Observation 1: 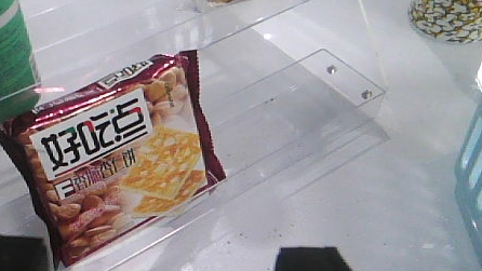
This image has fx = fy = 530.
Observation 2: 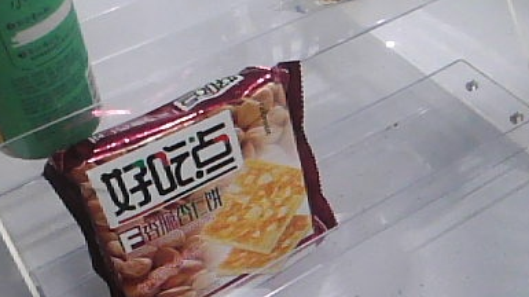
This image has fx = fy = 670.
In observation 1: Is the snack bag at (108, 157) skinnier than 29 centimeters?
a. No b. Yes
b. Yes
